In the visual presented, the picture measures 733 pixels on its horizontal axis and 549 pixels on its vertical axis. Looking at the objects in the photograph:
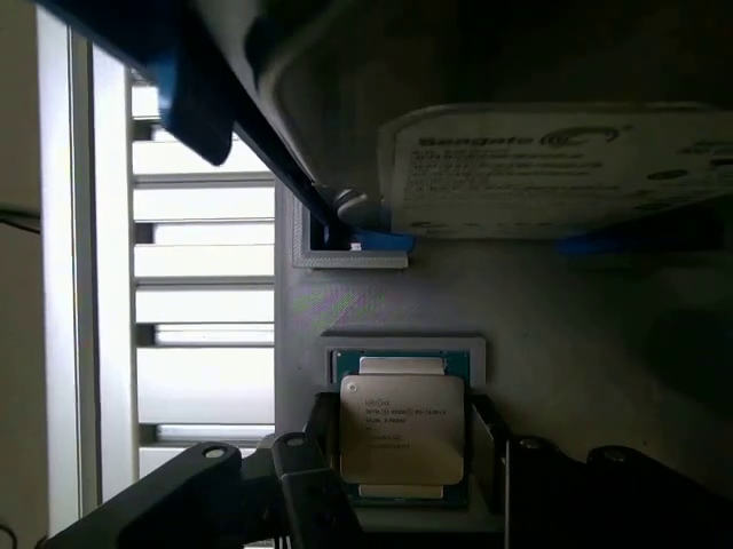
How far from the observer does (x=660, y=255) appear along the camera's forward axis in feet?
0.522

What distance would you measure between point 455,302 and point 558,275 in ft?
0.126

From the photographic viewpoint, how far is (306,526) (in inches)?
2.87

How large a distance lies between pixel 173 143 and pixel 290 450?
13.1 cm

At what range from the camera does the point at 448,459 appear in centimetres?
13.9

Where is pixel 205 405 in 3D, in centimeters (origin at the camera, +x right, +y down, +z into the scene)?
(-6.3, 5.0, 17.7)

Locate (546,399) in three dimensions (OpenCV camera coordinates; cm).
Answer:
(6.6, 4.3, 16.2)

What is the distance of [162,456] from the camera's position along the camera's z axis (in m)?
0.177

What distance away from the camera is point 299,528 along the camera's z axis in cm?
7.2

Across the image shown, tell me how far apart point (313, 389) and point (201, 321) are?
53 mm

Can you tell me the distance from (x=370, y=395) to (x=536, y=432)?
0.219 feet

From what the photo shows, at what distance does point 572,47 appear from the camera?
35mm

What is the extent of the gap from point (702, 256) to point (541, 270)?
57 millimetres

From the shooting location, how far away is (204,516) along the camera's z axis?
0.092m

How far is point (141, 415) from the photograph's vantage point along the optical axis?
17.8cm

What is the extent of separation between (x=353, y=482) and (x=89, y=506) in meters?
0.115

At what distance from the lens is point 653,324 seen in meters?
0.160

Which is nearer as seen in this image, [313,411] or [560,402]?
[313,411]

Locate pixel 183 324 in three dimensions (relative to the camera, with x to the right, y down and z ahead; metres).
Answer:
(-0.072, 0.018, 0.177)

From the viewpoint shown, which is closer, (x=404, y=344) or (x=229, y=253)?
(x=404, y=344)

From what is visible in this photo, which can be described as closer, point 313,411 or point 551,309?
point 313,411
